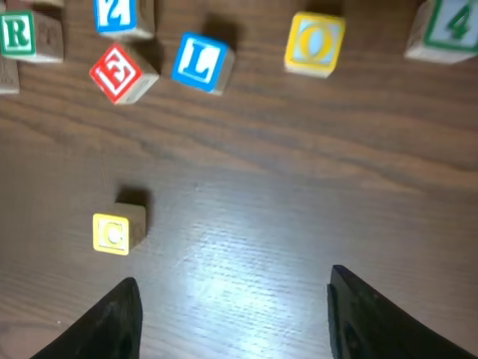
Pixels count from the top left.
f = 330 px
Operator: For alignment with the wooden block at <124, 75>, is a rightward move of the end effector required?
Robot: no
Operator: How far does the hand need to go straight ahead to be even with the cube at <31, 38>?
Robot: About 17.6 centimeters along the axis.
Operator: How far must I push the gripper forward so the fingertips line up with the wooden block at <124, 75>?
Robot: About 15.5 centimeters.
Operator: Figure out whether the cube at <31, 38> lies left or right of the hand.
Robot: Left, judging by the image.
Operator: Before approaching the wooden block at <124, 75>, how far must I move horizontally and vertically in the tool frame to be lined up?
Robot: Move 6.9 centimeters to the left and 4.4 centimeters up.
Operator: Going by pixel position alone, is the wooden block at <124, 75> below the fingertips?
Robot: No.
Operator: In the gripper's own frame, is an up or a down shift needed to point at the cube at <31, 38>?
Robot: In the gripper's own frame, the vertical direction toward the cube at <31, 38> is up.
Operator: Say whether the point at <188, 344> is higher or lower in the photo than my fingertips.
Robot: The point at <188, 344> is lower in the photo.
